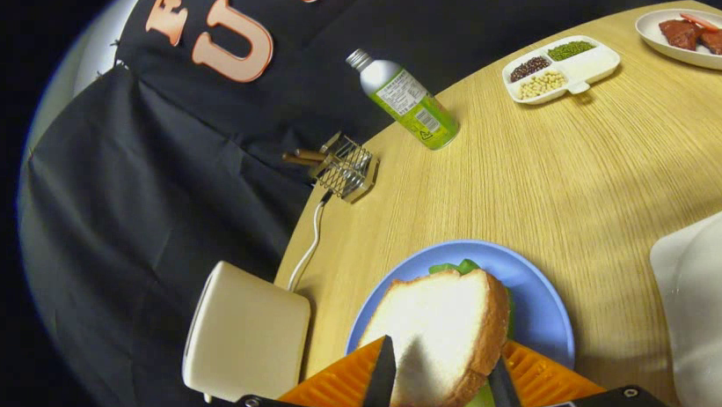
<question>distance from the blue plate at <543, 315> to the bread slice at <445, 338>? Measure in centimetres.</question>
<answer>6.7</answer>
<question>distance from the surface at <431, 173> to the surface at <500, 111>? Measure in centimetres.</question>
<answer>13.4</answer>
<question>distance from the surface at <464, 200> to the surface at <289, 298>? Measure in centimetres.</question>
<answer>28.6</answer>
<question>distance from the surface at <681, 258> to the surface at <297, 233>? Measure in centimetres.</question>
<answer>71.7</answer>
<question>Say the depth of the blue plate at <543, 315>. Measure in centimetres.</question>
<answer>13.2</answer>
<question>how far away is the bread slice at <445, 338> from the camera in this shot
Measure in centimetres.</question>
<answer>12.1</answer>
<question>Tell me the distance from the viewpoint to the surface at <475, 327>. Measure in centimetres.</question>
<answer>11.2</answer>
